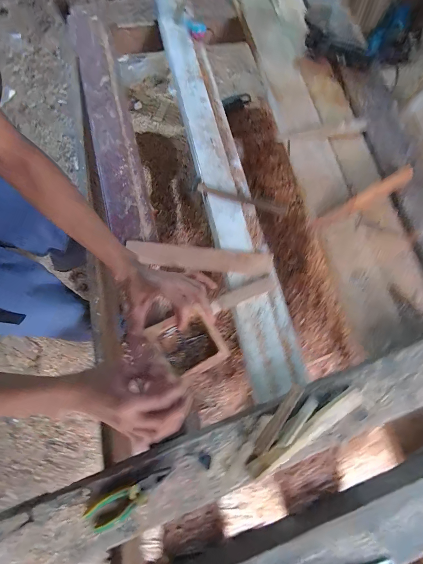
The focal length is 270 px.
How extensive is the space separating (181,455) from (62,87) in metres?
2.087

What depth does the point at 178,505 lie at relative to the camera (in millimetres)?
508

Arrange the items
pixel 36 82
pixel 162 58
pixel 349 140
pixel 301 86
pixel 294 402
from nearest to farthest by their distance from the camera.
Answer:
pixel 294 402 → pixel 349 140 → pixel 301 86 → pixel 162 58 → pixel 36 82

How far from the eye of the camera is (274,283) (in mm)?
720

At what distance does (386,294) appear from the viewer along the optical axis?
720mm

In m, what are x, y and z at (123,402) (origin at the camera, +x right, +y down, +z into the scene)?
(-0.107, 0.145, 0.321)

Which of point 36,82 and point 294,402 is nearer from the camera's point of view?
point 294,402

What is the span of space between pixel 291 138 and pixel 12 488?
168.6 cm

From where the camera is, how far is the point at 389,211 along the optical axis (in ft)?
2.611

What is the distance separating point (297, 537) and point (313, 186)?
91.9 centimetres

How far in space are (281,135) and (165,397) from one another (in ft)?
2.904

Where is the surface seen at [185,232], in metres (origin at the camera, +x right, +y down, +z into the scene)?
(-0.115, -0.216, 1.165)

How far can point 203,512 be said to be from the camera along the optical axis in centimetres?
57.0

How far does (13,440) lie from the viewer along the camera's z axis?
3.766 ft

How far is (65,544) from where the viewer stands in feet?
1.608

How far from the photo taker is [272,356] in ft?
2.170

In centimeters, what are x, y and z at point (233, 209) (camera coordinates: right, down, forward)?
(6.5, -21.0, 77.3)

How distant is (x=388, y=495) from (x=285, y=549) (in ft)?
0.720

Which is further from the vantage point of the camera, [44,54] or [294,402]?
[44,54]

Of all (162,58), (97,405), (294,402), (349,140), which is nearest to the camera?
(97,405)

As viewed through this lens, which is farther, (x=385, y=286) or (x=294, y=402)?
(x=385, y=286)

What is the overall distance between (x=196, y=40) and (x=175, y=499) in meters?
1.352

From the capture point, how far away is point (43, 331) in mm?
672
